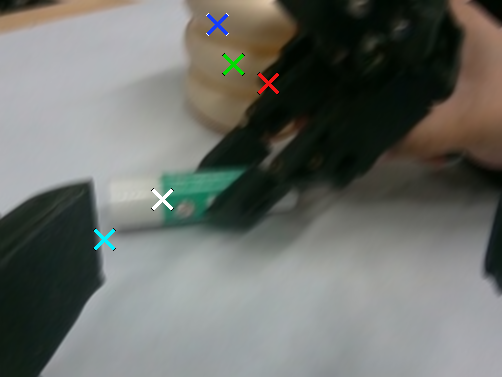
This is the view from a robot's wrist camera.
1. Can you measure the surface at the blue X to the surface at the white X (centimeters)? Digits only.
10.9
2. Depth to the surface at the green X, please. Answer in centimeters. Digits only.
24.2
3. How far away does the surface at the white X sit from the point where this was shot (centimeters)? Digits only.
20.0
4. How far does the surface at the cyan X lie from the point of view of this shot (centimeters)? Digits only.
20.2
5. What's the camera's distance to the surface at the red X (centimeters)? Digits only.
21.2
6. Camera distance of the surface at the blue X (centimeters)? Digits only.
23.0
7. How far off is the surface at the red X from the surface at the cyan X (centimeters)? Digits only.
11.8
